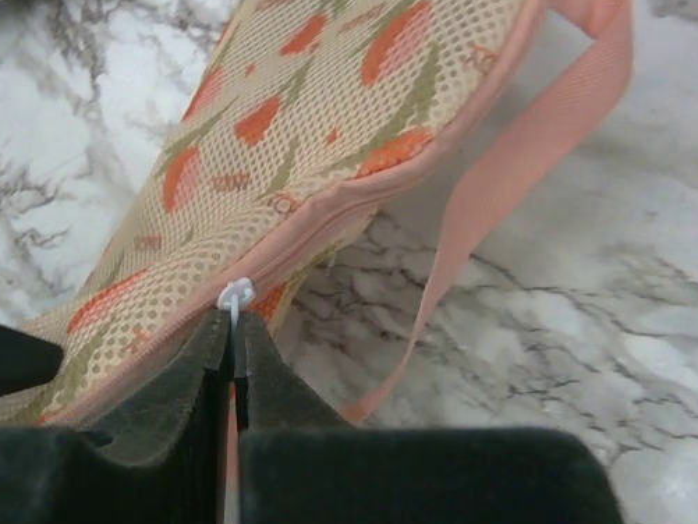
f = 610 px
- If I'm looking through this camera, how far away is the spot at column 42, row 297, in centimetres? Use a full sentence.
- From the viewpoint of this photo, the spot at column 42, row 297 is 30.5 centimetres away.
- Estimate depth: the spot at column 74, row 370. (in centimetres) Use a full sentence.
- The camera is separated from the spot at column 74, row 370 by 14.6 centimetres.
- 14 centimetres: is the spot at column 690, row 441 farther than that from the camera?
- Yes.
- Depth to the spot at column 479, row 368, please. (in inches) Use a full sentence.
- The spot at column 479, row 368 lies at roughly 10.0 inches from the camera.
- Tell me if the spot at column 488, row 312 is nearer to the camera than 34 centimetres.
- Yes.
